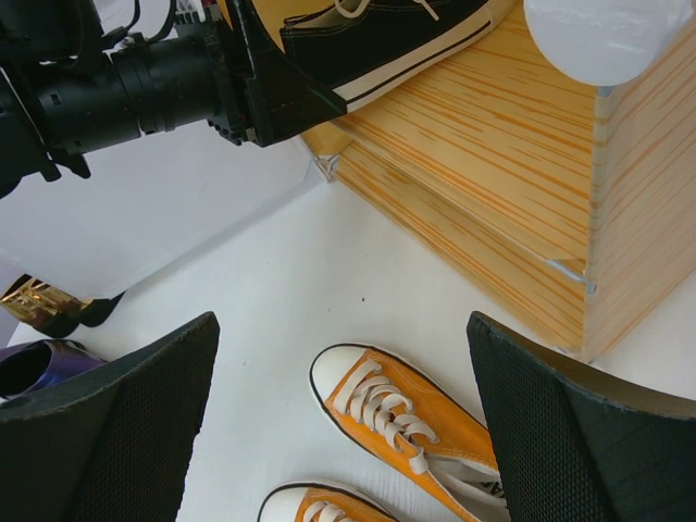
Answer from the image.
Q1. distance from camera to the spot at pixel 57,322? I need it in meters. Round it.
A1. 0.67 m.

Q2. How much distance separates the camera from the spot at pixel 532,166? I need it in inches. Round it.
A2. 11 in.

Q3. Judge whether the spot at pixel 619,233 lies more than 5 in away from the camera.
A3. Yep.

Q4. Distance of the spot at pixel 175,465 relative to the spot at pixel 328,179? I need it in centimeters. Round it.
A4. 51 cm.

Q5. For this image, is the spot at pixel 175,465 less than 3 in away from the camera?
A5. Nope.

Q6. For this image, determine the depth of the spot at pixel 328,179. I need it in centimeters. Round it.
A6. 59 cm.

